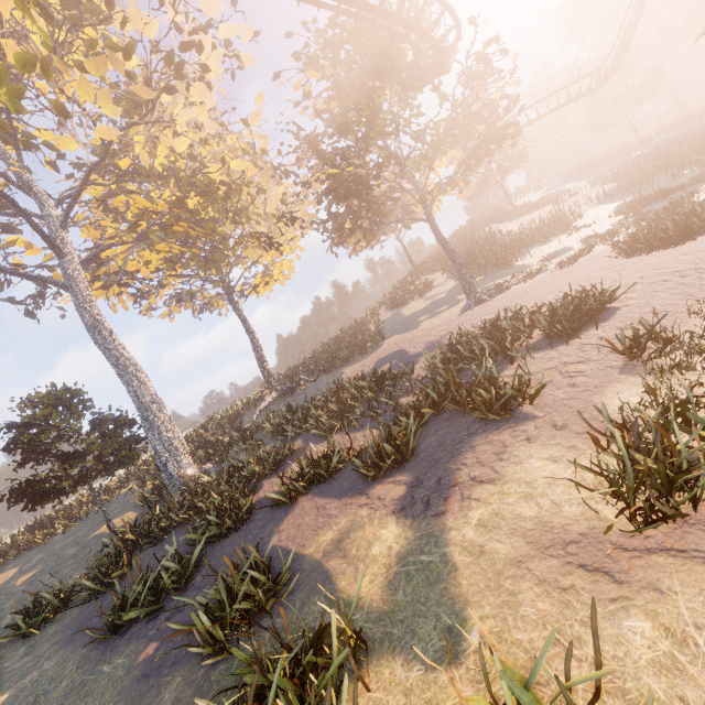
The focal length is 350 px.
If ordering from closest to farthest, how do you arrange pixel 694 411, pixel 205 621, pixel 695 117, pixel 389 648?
pixel 389 648 → pixel 694 411 → pixel 205 621 → pixel 695 117

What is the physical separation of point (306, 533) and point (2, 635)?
1094cm

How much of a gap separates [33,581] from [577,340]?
21.7 meters

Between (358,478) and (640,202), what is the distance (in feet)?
91.5

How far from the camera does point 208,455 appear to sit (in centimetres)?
1752

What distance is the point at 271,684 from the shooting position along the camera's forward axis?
14.9 feet

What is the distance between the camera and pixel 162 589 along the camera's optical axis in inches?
337

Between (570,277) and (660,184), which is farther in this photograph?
(660,184)

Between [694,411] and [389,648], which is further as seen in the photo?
[694,411]

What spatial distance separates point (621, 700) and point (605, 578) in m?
1.31

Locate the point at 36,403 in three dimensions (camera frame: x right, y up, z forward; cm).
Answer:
(-1159, -188, 1295)

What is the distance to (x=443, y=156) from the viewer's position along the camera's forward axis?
96.3ft

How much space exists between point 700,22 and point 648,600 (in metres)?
74.9

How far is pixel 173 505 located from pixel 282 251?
21.8 metres

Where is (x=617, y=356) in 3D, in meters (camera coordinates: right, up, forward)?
(6.89, -0.10, 9.17)

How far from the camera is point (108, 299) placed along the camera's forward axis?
27.1 m

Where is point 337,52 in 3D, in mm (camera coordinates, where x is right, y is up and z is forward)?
(-890, 17963, 21094)

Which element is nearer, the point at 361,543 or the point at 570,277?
the point at 361,543

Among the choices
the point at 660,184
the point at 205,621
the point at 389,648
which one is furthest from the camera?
the point at 660,184

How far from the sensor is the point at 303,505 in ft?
31.6

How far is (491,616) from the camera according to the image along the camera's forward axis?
4449mm

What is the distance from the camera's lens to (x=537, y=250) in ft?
91.2

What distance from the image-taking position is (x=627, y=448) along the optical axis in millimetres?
5379
